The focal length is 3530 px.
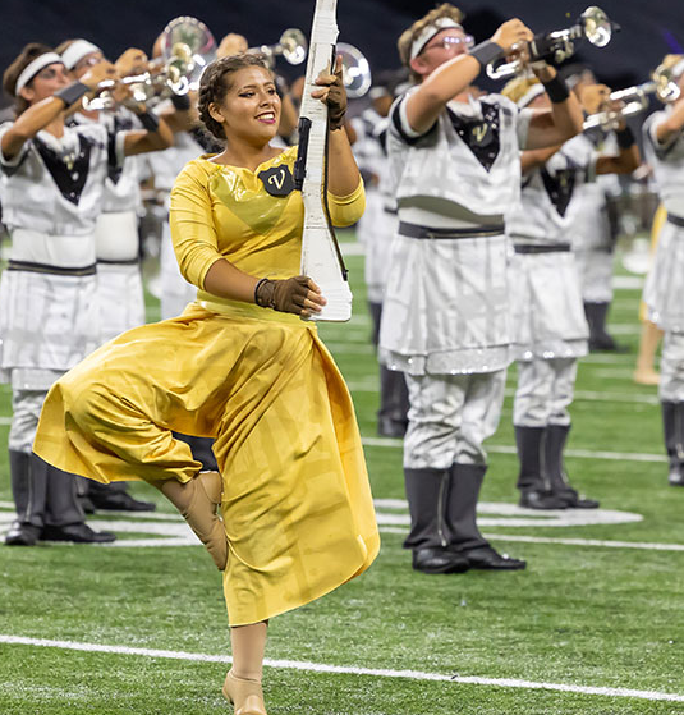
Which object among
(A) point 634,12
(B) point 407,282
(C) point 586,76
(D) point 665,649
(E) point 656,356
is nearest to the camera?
(D) point 665,649

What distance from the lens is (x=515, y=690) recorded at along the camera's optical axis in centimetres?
954

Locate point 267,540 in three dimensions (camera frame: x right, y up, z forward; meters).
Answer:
(-0.18, -0.44, 8.49)

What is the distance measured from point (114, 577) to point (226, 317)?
14.1 ft

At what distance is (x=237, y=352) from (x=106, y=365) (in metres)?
0.34

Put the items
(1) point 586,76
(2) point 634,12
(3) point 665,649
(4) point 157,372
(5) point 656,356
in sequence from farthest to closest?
(2) point 634,12
(5) point 656,356
(1) point 586,76
(3) point 665,649
(4) point 157,372

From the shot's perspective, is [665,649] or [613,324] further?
[613,324]

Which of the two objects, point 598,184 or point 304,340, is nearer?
point 304,340

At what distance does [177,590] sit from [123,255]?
187 inches

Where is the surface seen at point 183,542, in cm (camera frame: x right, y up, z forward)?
(-64, -75, 1432)

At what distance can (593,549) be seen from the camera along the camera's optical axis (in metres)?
14.0

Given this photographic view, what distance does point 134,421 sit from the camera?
8279 millimetres

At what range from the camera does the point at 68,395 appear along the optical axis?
27.3 feet

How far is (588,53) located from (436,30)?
53.2 meters

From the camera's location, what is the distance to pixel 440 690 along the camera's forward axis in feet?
31.3

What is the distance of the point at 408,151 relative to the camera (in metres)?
12.9

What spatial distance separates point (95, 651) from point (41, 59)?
4.12m

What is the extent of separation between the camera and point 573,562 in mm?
13460

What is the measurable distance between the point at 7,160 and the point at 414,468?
199 cm

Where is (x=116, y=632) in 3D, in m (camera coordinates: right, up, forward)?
(-0.70, -0.85, 10.96)

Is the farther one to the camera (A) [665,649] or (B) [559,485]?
(B) [559,485]

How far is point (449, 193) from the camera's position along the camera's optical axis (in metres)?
12.6

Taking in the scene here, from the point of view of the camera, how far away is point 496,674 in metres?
9.89
